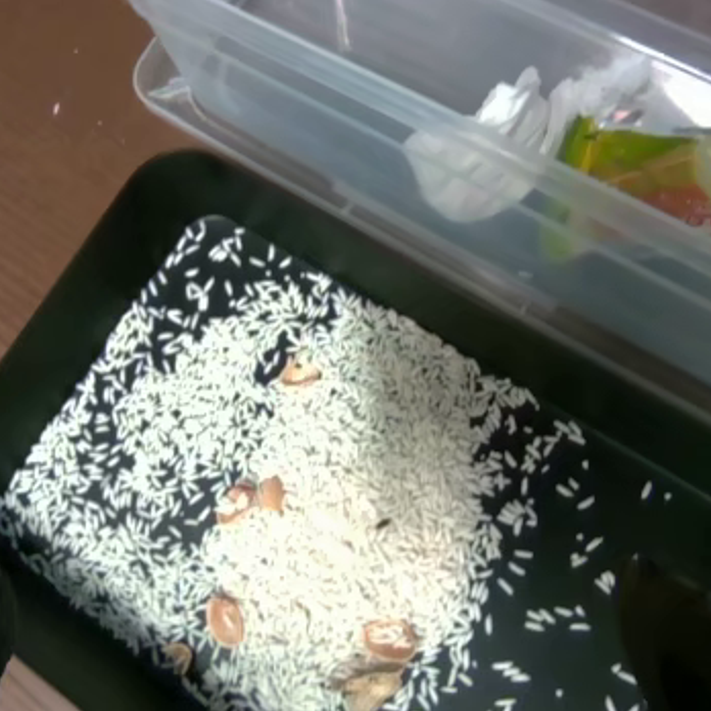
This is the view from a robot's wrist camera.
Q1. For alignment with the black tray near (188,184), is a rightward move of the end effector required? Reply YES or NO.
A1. NO

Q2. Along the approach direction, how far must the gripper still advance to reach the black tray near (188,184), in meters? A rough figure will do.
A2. Approximately 0.21 m.

